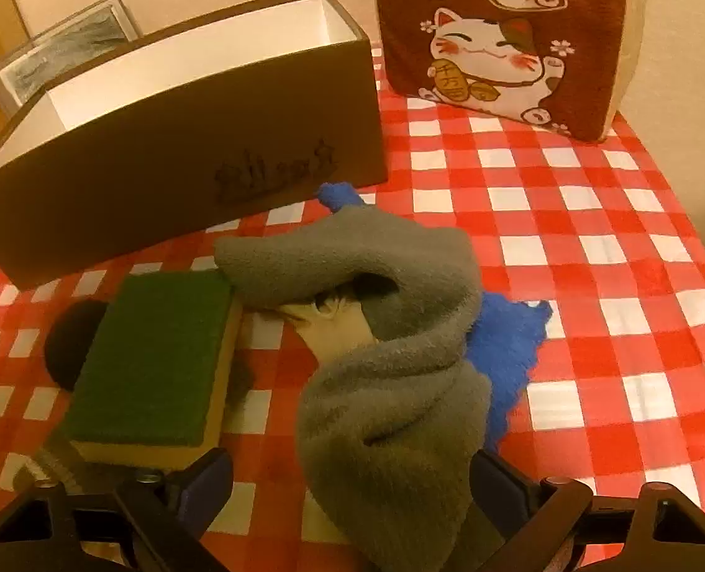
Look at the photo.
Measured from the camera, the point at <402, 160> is 37.2 cm away.
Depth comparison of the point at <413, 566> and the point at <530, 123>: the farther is the point at <530, 123>.
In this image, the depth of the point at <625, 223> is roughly 28.9 cm.
